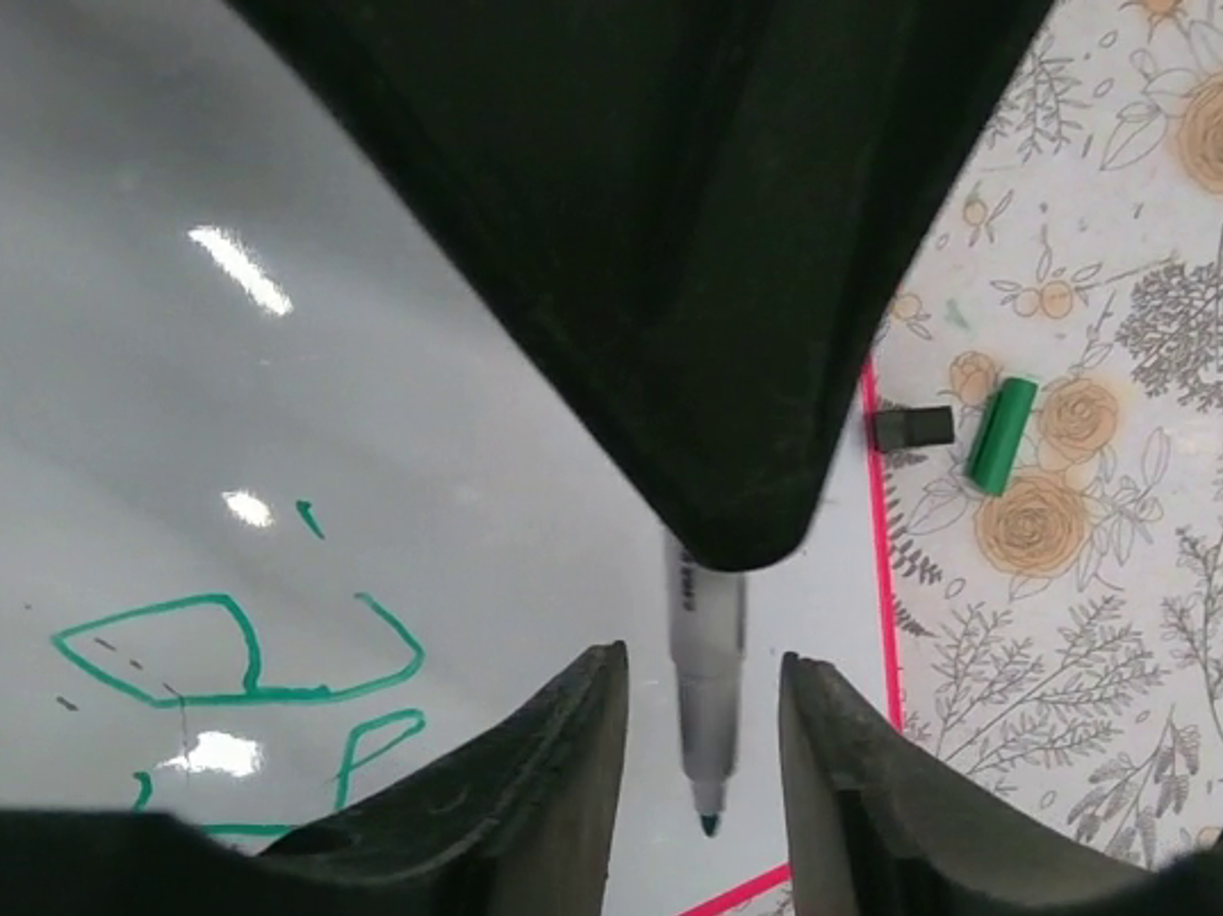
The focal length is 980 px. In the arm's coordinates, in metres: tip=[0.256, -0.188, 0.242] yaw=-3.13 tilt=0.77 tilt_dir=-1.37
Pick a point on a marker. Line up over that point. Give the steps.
Marker: pixel (707, 593)
Where the gripper would land: (693, 680)
Gap right in the image ≈ 0.008 m
Gap up in the image ≈ 0.018 m
Image right, in the arm's axes = (cos(yaw), sin(yaw)) = (cos(-3.13), sin(-3.13)) = (-1.000, -0.012)
Image up, in the arm's axes = (-sin(yaw), cos(yaw)) = (0.012, -1.000)
Move = gap right × image right + gap up × image up = 0.008 × (-1.000, -0.012) + 0.018 × (0.012, -1.000) = (-0.008, -0.018) m
Goal = tip + move = (0.256, -0.188) + (-0.008, -0.018) = (0.248, -0.206) m
Length of the move = √((-0.008)² + (-0.018)²) = 0.01970 m
Lined up before moving (within 0.02 m)? 0.01970 < 0.02, so yes
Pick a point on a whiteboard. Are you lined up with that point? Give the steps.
Whiteboard: pixel (169, 461)
Where the gripper would land: (693, 680)
Gap right in the image ≈ -0.122 m
Gap up in the image ≈ 0.031 m
Image right, in the arm's axes = (cos(yaw), sin(yaw)) = (cos(-3.13), sin(-3.13)) = (-1.000, -0.012)
Image up, in the arm's axes = (-sin(yaw), cos(yaw)) = (0.012, -1.000)
Move = gap right × image right + gap up × image up = -0.122 × (-1.000, -0.012) + 0.031 × (0.012, -1.000) = (0.122, -0.030) m
Goal = tip + move = (0.256, -0.188) + (0.122, -0.030) = (0.378, -0.218) m
Length of the move = √(0.122² + (-0.030)²) = 0.126 m
Lined up (within 0.02 m)? 0.126 ≥ 0.02, so no
